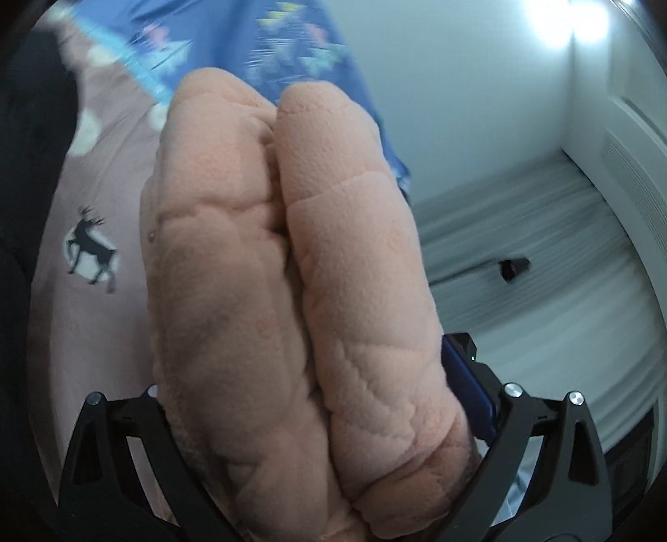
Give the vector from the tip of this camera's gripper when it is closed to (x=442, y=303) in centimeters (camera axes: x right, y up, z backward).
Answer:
(57.5, -16.3, -114.6)

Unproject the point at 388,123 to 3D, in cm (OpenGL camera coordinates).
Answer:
(23.5, 63.1, -99.0)

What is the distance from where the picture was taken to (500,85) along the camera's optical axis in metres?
0.858

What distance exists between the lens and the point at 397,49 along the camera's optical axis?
0.699 m

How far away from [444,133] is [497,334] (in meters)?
1.069

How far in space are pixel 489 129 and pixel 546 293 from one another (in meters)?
0.962

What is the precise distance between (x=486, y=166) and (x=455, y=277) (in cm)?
76.5

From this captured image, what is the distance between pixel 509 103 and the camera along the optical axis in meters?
0.951

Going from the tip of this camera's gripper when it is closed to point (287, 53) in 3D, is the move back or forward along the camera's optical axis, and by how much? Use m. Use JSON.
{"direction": "forward", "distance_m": 0.401}

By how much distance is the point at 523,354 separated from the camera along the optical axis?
99.9cm

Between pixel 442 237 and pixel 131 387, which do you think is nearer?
pixel 131 387

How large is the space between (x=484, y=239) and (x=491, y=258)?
0.127 meters

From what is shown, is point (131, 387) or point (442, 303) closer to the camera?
point (131, 387)

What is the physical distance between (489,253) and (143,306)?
4.912 ft

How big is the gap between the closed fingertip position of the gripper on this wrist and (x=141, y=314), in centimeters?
21.7

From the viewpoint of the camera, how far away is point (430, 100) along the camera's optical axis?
928mm

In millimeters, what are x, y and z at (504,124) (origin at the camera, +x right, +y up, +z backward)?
(983, 824, -1077)

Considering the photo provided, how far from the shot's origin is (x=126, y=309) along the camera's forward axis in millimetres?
193

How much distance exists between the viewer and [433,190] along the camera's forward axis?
145.1 centimetres

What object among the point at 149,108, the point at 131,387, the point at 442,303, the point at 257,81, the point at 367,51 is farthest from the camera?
the point at 442,303

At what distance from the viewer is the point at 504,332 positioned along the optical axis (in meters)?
1.082

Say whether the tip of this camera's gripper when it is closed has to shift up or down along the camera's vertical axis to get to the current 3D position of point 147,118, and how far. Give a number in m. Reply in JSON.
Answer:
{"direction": "up", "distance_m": 0.309}

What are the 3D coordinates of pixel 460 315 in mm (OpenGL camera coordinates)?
(655, -257, -1214)

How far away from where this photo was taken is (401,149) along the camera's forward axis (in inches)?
44.65

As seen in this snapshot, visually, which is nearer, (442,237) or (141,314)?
(141,314)

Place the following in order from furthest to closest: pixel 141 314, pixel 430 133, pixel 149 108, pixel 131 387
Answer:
pixel 430 133
pixel 149 108
pixel 141 314
pixel 131 387

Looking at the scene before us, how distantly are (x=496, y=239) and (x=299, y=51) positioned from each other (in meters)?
1.336
